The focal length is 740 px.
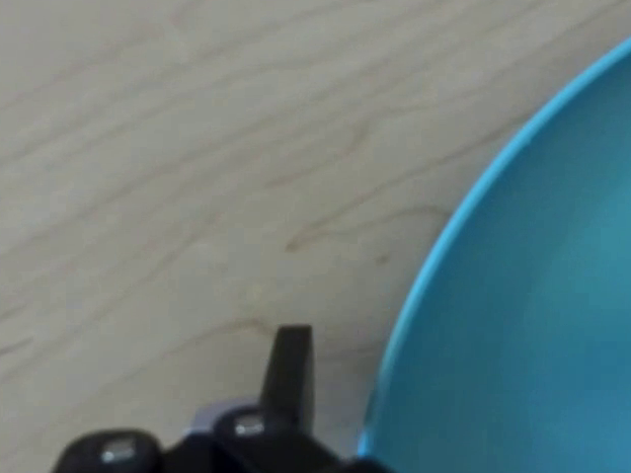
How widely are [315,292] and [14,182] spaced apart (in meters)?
0.066

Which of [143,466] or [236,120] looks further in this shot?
[236,120]

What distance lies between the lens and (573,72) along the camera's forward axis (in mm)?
165

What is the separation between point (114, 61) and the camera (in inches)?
6.21

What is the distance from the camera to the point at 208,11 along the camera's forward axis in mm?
159

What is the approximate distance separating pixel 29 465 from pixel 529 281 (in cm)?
11.5

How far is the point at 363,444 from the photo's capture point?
6.01 inches

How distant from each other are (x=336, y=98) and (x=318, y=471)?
0.088 metres

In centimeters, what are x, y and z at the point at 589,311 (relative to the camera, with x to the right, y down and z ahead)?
(6.4, 1.7, 16.8)

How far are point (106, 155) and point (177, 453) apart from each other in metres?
0.069

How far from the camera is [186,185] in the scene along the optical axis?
16.0cm

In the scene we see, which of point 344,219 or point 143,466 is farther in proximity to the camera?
point 344,219

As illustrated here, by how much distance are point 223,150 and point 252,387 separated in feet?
0.169

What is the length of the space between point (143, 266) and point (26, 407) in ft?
0.126

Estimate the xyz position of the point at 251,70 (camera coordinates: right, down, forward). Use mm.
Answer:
(-13, -35, 160)

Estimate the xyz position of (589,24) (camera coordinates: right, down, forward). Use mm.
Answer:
(62, -47, 165)

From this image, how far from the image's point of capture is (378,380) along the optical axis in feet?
0.507

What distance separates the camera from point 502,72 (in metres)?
0.164

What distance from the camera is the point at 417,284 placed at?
0.157m

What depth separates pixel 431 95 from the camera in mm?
163

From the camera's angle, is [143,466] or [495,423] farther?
[495,423]
